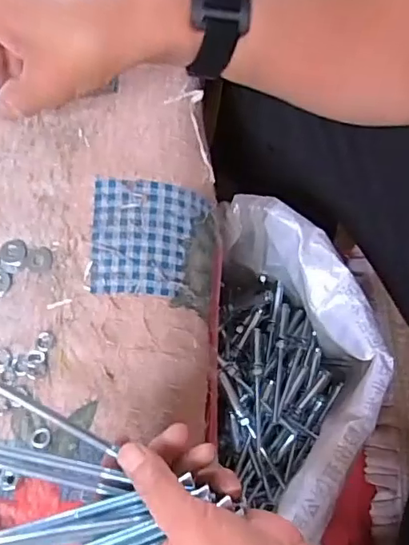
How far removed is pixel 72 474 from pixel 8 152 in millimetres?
257

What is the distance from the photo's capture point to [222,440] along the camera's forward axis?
529mm

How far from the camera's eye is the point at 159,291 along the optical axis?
376mm

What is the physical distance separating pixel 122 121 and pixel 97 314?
149 millimetres

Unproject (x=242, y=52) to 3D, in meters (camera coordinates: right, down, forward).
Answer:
(0.026, -0.132, 0.368)

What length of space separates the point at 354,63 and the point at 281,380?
0.289 m

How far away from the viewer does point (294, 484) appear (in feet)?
1.231

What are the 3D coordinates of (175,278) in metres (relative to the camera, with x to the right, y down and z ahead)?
(-0.019, 0.009, 0.383)

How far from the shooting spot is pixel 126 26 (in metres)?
0.343

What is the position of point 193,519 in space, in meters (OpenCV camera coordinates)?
(-0.006, 0.125, 0.244)

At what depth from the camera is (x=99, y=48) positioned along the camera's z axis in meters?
0.347

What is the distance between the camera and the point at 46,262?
15.44 inches

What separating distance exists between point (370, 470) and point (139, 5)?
43.0 centimetres

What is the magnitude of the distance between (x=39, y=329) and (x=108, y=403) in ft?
0.242

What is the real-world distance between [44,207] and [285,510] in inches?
11.25

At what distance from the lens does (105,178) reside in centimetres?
40.4

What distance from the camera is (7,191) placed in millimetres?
414

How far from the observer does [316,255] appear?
451 mm
